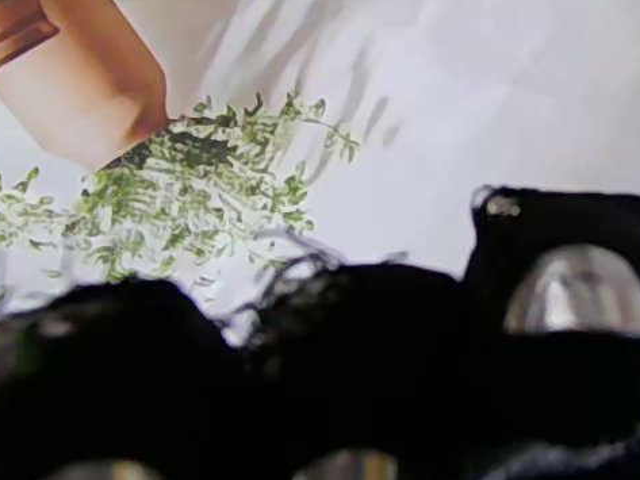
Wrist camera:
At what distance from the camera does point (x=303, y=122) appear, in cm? 47.0 centimetres
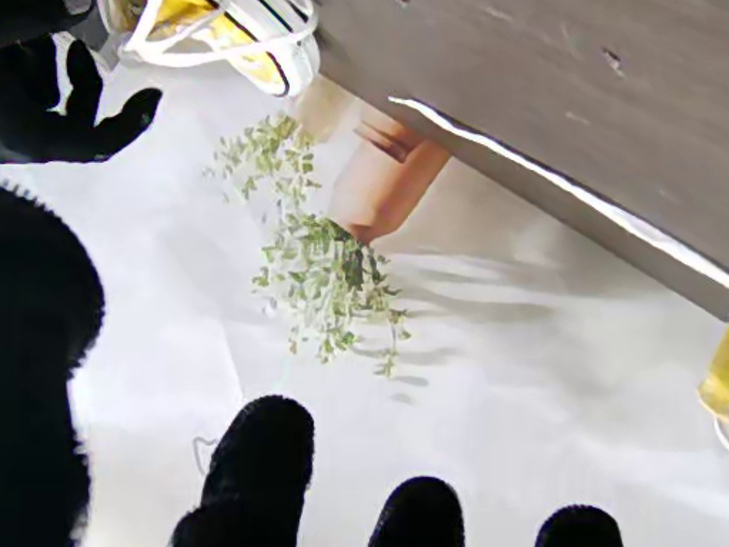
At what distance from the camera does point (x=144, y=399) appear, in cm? 72.4 centimetres
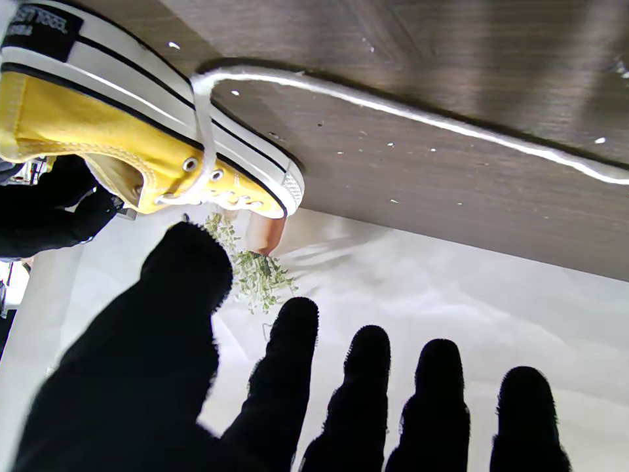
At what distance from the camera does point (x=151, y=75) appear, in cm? 17.8 centimetres
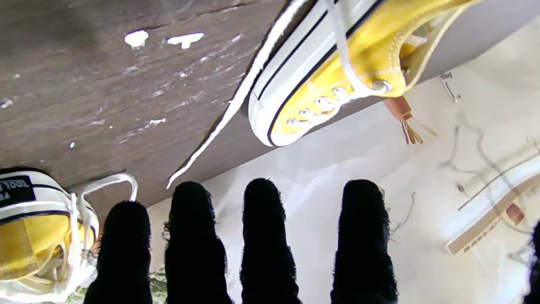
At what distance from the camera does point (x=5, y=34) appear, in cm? 11.4 centimetres
